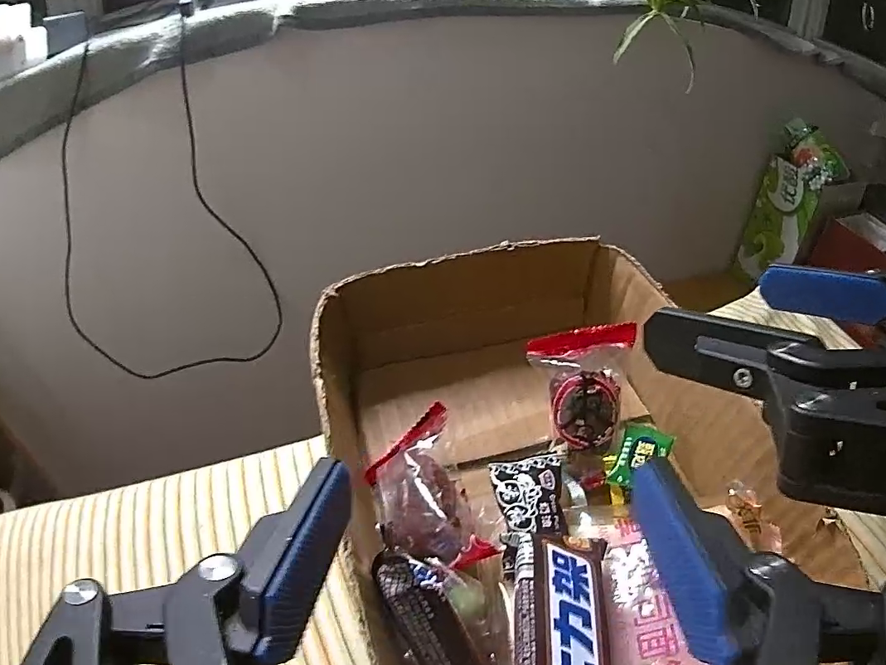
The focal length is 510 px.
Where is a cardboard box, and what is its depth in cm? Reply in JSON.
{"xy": [409, 337], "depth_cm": 28.9}
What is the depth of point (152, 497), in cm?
21.3
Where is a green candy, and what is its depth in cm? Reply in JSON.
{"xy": [643, 441], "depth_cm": 22.4}
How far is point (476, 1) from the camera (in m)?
0.42
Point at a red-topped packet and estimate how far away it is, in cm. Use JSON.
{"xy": [427, 520], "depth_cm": 17.7}
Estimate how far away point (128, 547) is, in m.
0.19
